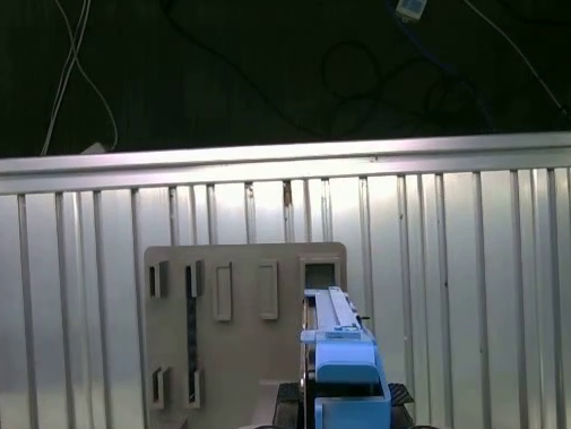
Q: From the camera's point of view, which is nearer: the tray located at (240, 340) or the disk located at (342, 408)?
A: disk
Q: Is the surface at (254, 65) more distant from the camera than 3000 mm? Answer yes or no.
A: no
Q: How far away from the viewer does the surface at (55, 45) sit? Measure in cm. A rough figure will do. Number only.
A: 138
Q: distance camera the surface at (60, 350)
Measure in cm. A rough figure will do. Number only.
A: 48
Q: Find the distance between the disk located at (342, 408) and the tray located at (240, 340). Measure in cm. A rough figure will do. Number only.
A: 36
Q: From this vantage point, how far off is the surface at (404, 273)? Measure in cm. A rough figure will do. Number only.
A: 47
